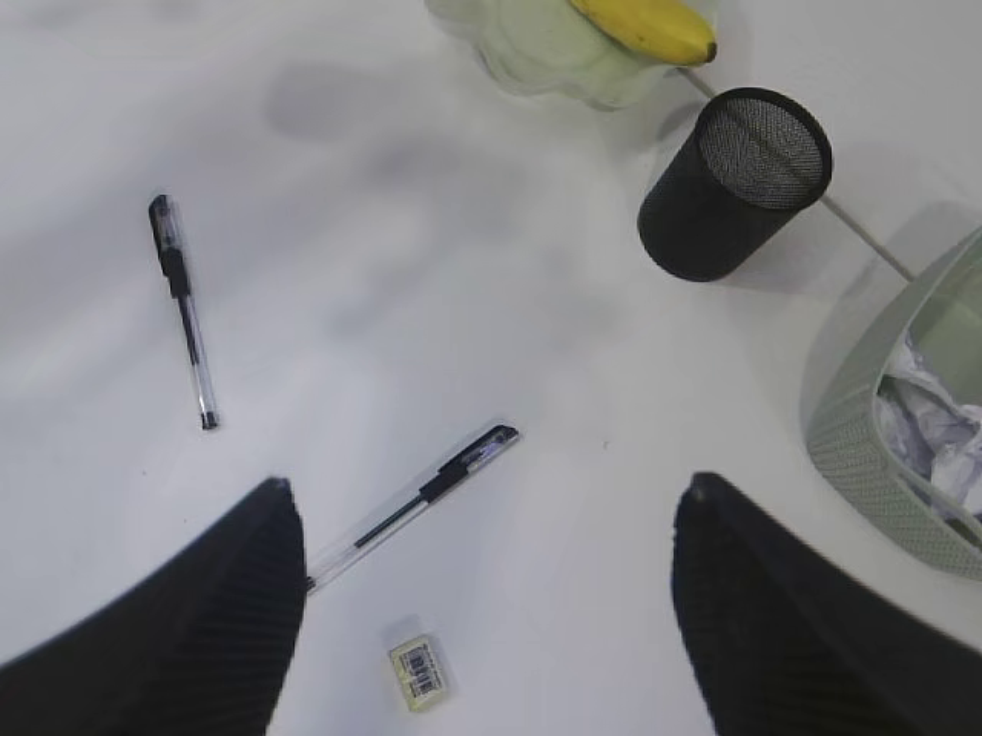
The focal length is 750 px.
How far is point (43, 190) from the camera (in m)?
0.474
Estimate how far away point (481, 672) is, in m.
0.415
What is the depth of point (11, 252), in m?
0.458
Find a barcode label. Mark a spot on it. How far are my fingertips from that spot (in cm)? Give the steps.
Where the fingertips would meet: at (486, 496), depth ≈ 12.1 cm
Barcode label: at (418, 672), depth ≈ 40.0 cm
Ahead = object depth - fingertip depth = 40.0 - 12.1 = 27.9 cm
Right of the fingertips ≈ -3.9 cm
Down from the fingertips ≈ 15.1 cm
Straight-line distance = √(ahead² + right² + down²) = √(27.9² + (-3.9)² + 15.1²) = 32.0 cm
